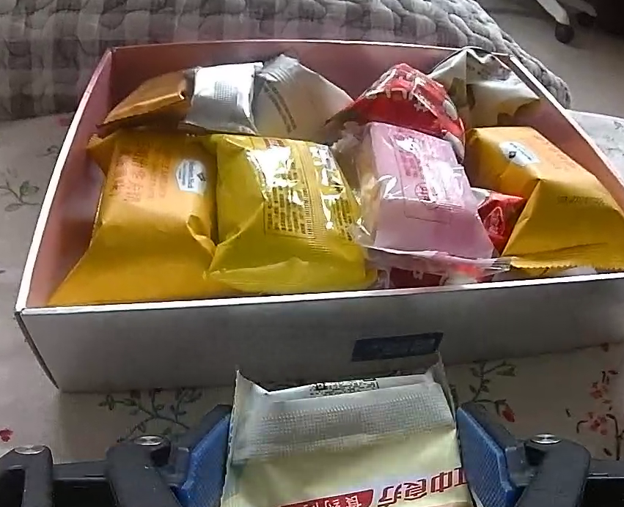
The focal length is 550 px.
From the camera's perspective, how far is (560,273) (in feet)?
0.66

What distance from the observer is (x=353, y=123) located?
24.2cm

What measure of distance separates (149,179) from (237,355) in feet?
0.25

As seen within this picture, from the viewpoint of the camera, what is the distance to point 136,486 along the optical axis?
8.1 cm

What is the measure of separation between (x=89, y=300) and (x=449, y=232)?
0.12 m

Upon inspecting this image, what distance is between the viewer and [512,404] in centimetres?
19.3

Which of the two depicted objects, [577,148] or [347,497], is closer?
[347,497]

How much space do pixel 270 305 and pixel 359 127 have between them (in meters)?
0.11

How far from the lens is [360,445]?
0.13 metres

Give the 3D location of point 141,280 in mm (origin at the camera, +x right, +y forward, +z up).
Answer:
(-57, 177, -8)

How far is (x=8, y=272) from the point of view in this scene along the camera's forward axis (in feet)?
0.72

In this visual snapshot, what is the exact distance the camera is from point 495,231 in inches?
8.39

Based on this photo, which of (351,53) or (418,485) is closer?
(418,485)

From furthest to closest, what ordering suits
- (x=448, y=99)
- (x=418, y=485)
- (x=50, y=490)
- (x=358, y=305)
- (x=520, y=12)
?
(x=520, y=12)
(x=448, y=99)
(x=358, y=305)
(x=418, y=485)
(x=50, y=490)

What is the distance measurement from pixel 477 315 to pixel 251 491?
10.1 cm

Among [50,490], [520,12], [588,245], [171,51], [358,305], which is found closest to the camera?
[50,490]

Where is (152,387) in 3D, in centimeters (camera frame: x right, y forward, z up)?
(-5.8, 18.7, -4.8)

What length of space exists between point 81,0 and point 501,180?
269mm

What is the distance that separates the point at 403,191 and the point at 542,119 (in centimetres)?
16.1

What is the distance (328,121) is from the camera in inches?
9.73

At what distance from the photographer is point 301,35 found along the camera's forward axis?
32.1 cm

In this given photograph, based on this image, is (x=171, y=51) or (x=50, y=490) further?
(x=171, y=51)

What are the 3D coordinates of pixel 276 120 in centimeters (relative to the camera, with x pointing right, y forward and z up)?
(-1.7, 24.8, 6.1)
